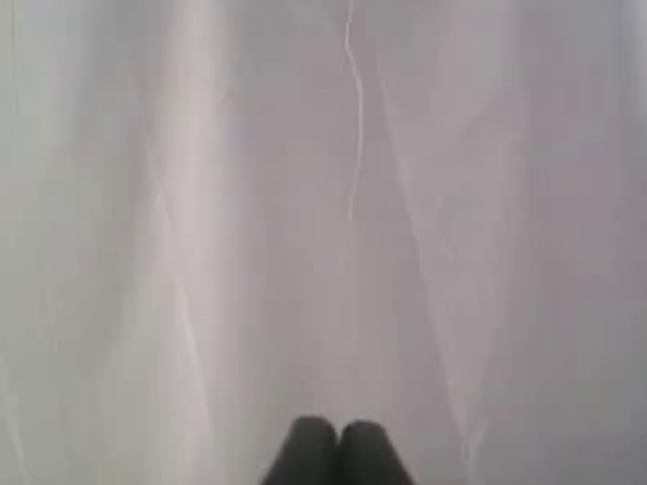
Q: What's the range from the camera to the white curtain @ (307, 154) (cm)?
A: The depth is 74.3 centimetres.
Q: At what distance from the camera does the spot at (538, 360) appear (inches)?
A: Estimated at 28.3 inches.
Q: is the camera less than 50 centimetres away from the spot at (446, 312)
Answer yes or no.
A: No
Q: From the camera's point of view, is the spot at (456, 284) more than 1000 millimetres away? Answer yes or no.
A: No
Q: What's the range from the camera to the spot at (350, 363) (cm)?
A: Around 74.6 centimetres.
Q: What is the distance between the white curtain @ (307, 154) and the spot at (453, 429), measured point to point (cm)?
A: I get 28.4 centimetres.
